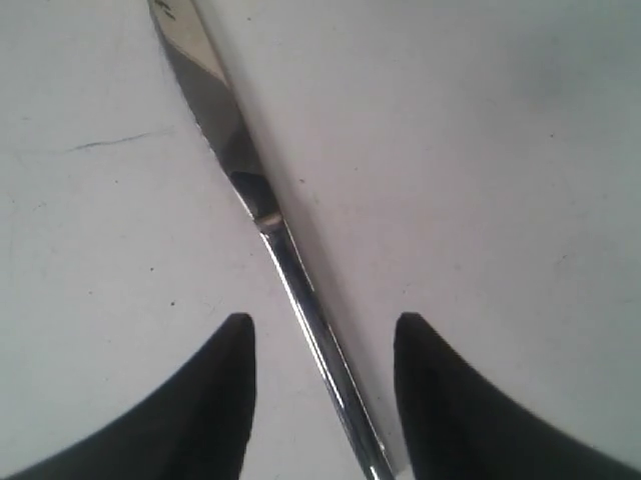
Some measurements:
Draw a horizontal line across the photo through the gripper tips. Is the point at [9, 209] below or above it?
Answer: above
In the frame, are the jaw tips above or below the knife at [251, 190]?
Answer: below
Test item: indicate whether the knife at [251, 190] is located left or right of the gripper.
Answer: left
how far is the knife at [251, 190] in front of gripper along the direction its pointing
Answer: 7.1 cm
